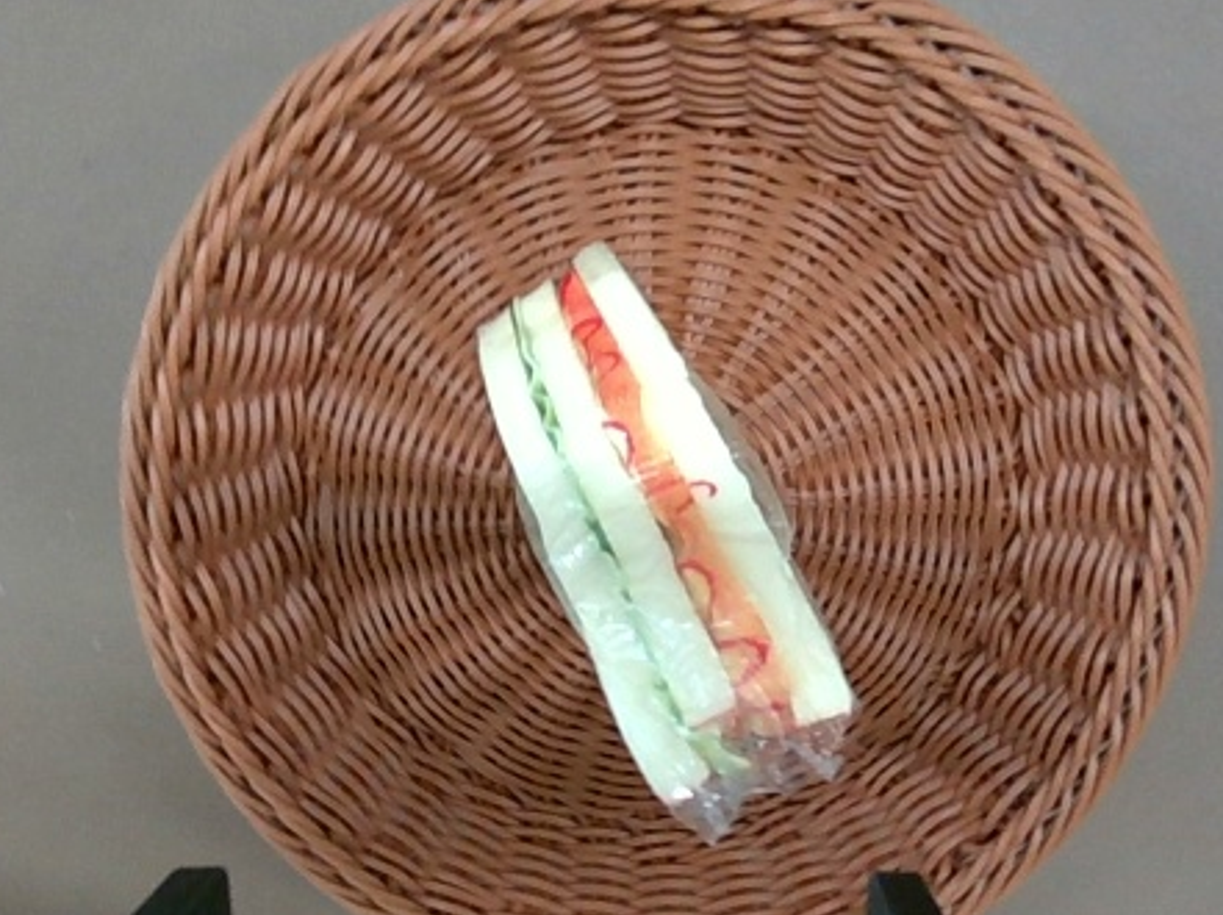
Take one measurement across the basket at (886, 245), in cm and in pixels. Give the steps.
True size ≈ 28.9 cm
Opposite edges: (173, 698), (1155, 246)
Size in the image = √((1155 - 173)² + (698 - 246)²) = 1081 px
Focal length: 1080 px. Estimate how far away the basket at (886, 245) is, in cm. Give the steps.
Distance = focal length × true size / size in the image = 1080 × 28.9 / 1081 = 28.9 cm
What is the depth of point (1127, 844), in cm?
36.4
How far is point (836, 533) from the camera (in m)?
0.33
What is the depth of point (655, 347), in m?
0.27
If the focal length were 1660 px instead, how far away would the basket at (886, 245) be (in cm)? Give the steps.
Distance = focal length × true size / size in the image = 1660 × 28.9 / 1081 = 44.4 cm
